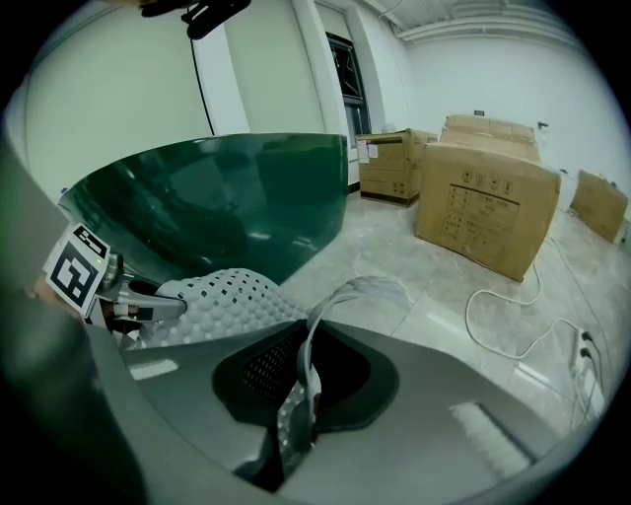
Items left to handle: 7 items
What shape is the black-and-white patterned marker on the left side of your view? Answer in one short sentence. The marker is square.
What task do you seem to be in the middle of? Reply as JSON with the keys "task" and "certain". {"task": "handling a white, textured, perforated item with a gripper", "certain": false}
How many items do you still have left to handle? 7 items
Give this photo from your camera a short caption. Gripper view of a room with cardboard boxes
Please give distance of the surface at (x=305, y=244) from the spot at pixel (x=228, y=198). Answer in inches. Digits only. 14.6
